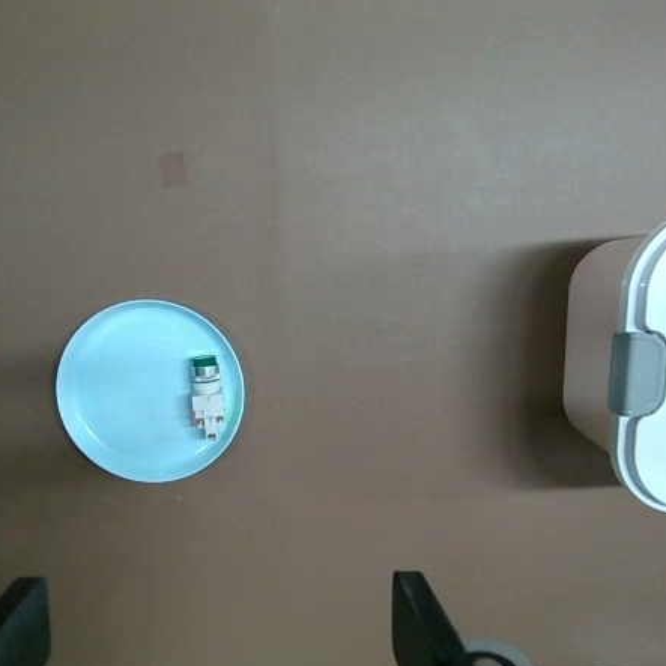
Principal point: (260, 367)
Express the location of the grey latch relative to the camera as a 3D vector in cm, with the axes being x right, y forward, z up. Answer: (28.4, 43.2, 1.0)
